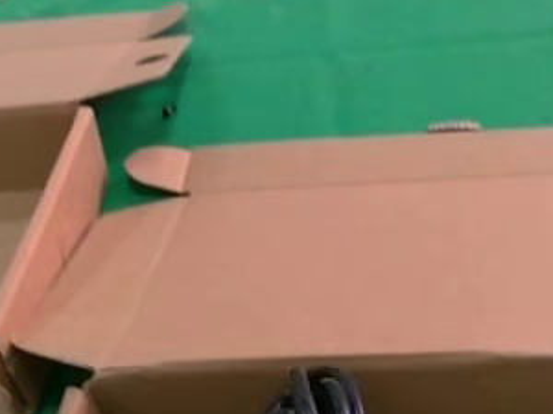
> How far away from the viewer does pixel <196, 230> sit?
It's roughly 382 millimetres from the lens.
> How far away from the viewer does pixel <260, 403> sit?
It's roughly 275 millimetres from the lens.
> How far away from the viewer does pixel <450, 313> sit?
It's roughly 294 millimetres from the lens.
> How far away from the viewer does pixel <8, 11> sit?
It's roughly 648 millimetres from the lens.
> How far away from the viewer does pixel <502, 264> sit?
It's roughly 326 millimetres from the lens.
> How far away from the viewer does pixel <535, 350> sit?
It's roughly 262 millimetres from the lens.
